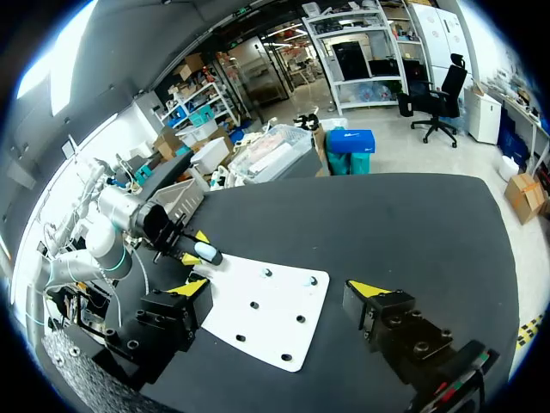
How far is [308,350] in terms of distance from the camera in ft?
0.642

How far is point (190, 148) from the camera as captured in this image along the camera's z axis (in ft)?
8.952

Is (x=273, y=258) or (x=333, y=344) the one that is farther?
(x=273, y=258)

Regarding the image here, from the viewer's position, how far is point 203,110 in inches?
88.88

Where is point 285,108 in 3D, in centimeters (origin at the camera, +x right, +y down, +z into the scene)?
(17.5, -266.5, 394.3)

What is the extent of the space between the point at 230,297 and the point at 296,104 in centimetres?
467.6

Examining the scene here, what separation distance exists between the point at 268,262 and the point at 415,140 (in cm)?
214.9

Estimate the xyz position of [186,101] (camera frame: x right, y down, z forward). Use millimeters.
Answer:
(-2112, -2628, 3176)

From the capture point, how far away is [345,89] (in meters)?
2.273

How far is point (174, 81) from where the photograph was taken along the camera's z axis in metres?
3.138

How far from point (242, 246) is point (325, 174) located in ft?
2.822

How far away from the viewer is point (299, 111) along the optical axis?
3.396 metres

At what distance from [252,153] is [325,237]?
0.850 metres

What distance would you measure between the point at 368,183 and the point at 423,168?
1.468 meters

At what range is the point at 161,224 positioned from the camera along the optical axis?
12.89 inches

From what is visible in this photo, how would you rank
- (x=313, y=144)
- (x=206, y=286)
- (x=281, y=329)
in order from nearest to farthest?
(x=206, y=286)
(x=281, y=329)
(x=313, y=144)

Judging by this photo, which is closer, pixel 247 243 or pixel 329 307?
pixel 329 307

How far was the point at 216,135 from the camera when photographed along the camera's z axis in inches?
103.71

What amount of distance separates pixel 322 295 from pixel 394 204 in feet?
0.702

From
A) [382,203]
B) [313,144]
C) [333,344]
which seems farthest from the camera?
[313,144]

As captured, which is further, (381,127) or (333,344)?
(381,127)

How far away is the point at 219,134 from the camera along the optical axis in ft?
8.870

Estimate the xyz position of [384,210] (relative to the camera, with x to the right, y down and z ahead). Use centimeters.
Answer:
(19.6, -1.1, 29.6)
